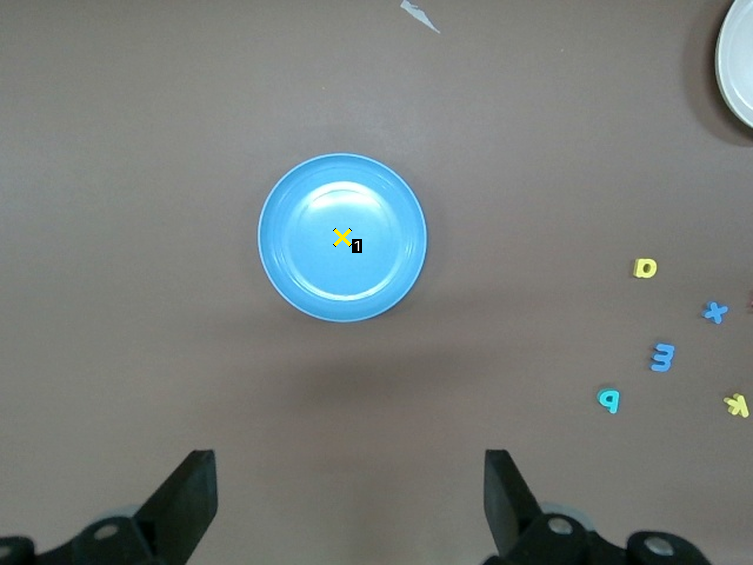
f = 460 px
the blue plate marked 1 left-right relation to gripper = left
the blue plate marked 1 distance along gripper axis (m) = 0.398
